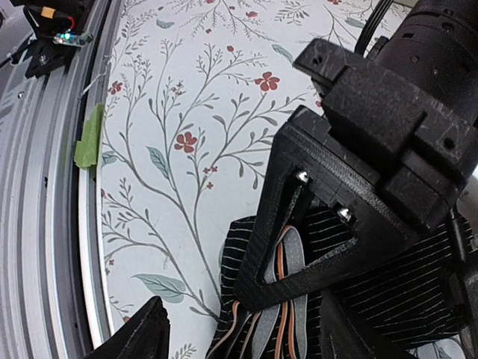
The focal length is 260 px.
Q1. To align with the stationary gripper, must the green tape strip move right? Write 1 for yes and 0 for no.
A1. 1

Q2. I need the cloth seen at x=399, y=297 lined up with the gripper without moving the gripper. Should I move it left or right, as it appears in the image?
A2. Left

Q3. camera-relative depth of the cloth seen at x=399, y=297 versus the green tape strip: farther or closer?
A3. Closer

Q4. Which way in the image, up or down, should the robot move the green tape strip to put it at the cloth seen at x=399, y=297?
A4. Down

